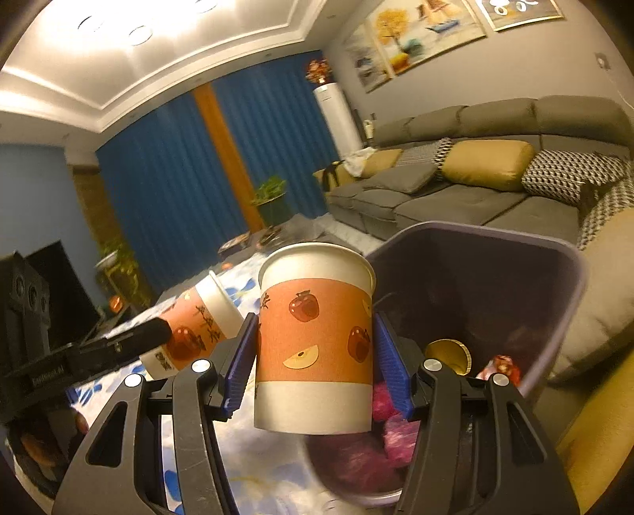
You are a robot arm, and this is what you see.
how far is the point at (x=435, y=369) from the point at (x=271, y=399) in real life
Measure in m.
0.06
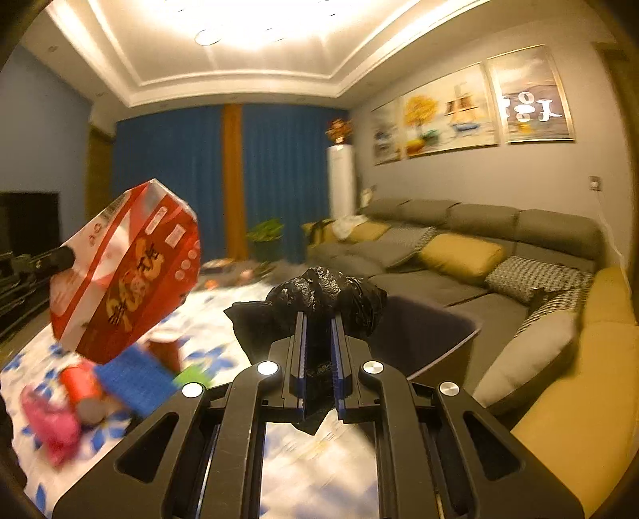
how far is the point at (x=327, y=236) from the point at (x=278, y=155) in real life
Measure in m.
1.42
